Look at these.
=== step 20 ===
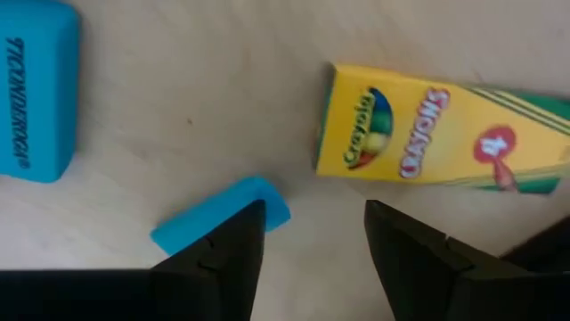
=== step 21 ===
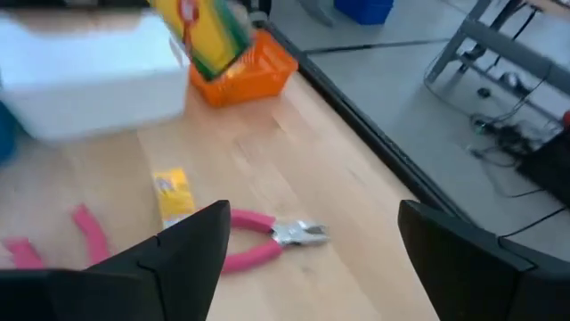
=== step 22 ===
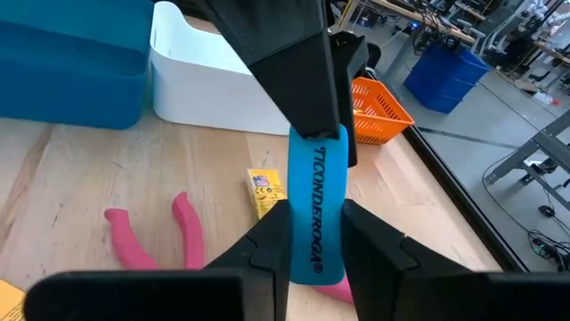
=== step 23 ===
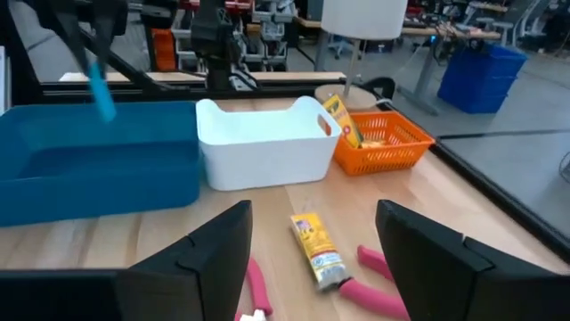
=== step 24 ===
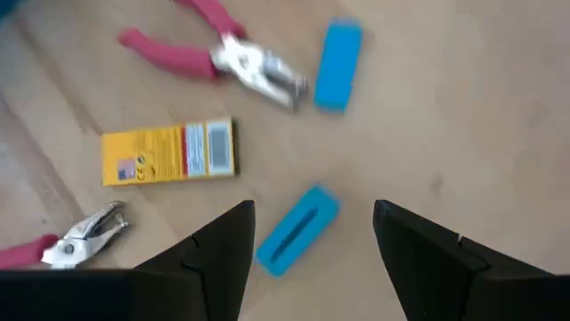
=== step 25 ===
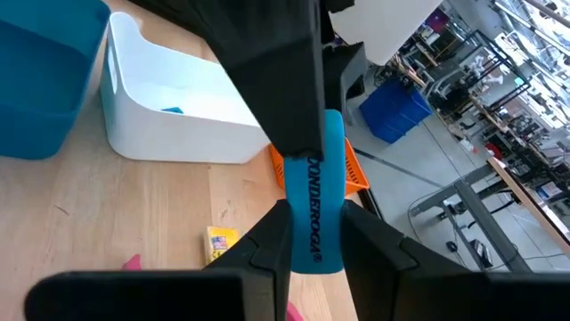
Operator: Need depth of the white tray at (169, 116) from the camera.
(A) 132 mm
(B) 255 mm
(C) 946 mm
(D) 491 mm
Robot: B
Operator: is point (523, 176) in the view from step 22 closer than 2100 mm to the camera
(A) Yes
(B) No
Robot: B
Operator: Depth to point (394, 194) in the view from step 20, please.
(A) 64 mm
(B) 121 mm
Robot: B
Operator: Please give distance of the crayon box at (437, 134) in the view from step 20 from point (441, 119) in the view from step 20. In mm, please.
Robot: 5 mm
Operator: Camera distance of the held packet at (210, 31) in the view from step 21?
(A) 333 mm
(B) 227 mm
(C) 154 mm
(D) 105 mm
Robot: A
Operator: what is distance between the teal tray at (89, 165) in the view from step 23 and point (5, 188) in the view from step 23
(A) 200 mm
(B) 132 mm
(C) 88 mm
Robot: B
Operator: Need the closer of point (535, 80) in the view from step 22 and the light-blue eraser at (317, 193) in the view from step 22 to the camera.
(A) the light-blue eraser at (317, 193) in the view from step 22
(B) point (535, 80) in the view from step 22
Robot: A
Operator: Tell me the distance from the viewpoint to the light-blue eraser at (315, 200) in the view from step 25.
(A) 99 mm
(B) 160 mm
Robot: A
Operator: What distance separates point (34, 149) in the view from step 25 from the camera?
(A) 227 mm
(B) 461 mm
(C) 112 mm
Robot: A
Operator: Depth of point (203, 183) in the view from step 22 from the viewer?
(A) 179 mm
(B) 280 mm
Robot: B
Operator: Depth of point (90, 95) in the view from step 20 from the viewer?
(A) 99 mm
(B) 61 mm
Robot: A
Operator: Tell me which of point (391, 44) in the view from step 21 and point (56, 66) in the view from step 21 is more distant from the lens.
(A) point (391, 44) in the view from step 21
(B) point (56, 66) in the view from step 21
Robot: A
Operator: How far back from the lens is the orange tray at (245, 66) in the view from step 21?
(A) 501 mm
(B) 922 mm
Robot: A
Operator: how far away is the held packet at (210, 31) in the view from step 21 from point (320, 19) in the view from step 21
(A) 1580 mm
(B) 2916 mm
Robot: B
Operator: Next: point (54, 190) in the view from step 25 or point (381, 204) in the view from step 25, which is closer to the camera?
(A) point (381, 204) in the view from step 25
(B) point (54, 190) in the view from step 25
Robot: B
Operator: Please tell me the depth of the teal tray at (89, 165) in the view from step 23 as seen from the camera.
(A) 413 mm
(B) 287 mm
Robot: A
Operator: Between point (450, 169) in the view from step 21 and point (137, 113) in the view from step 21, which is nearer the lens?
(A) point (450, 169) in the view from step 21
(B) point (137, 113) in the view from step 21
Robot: B
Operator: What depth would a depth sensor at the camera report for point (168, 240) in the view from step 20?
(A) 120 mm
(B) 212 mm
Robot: A
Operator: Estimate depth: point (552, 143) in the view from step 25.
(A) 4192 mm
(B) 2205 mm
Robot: A
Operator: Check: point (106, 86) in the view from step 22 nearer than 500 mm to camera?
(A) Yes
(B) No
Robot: A
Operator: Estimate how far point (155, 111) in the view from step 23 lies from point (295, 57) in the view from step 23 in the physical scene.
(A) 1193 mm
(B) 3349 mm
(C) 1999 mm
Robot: B
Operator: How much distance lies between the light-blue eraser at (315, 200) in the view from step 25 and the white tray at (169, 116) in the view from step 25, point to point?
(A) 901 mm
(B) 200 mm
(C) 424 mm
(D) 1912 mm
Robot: B
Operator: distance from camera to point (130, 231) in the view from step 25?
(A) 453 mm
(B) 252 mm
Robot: B
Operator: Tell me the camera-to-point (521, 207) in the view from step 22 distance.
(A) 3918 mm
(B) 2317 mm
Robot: B
